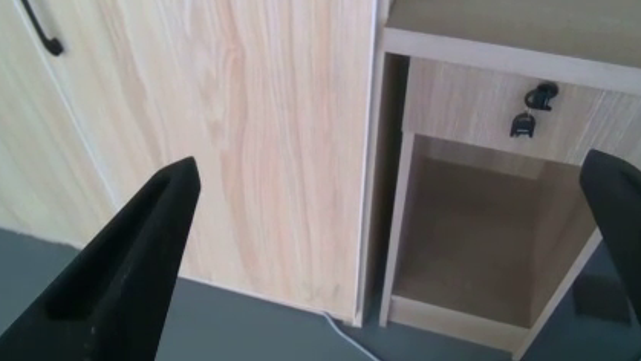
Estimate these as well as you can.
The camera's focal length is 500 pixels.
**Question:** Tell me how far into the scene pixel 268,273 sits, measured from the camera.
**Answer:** 88.6 cm

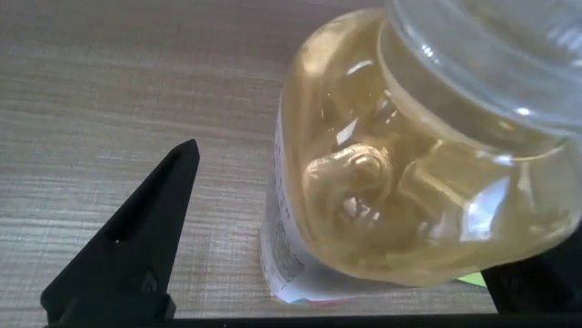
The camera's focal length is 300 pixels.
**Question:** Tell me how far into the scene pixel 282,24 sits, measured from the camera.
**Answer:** 27.4 cm

